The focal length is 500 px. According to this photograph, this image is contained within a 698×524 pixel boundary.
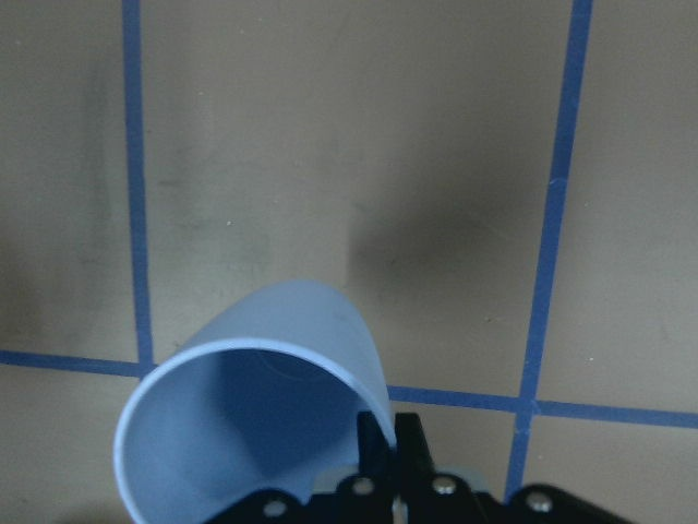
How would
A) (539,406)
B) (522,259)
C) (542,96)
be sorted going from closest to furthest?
(542,96) → (522,259) → (539,406)

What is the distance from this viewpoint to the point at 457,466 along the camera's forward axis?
31.7 cm

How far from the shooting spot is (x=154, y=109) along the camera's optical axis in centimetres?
28.0

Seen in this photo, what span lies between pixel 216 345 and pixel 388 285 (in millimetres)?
166

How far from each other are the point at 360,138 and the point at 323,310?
0.12m

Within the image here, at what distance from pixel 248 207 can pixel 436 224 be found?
0.11 m

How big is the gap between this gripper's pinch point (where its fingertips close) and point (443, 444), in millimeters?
170

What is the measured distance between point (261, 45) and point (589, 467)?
1.029 feet

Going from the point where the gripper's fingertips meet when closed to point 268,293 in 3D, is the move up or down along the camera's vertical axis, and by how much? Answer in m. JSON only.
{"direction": "up", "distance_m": 0.046}

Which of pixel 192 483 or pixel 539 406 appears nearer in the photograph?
pixel 192 483

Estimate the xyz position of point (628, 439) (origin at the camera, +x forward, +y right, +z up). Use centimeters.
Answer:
(30.4, 16.5, -10.9)

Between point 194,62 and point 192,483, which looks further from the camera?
point 194,62

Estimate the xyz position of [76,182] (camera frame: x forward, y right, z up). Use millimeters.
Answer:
(293, -163, 44)

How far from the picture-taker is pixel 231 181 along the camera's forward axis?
0.939 ft

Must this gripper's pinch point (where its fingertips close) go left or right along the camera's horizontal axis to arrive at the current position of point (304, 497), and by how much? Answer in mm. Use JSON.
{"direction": "left", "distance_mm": 29}

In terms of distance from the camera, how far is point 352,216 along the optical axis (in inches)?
11.24

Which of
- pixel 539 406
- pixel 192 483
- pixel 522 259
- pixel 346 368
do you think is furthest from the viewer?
pixel 539 406

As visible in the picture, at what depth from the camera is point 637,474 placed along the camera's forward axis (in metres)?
0.31

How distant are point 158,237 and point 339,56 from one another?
14.7 cm

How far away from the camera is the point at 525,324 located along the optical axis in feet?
0.96

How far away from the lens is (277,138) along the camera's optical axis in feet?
0.91

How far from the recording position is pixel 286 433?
0.701 ft

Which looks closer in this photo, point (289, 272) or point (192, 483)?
point (192, 483)

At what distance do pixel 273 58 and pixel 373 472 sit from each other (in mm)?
222

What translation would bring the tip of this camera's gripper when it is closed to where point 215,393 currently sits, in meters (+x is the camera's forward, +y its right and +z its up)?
(0.045, -0.068, 0.005)

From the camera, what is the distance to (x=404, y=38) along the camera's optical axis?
0.858 ft

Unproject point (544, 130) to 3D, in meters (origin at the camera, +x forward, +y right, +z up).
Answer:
(0.267, 0.100, 0.068)
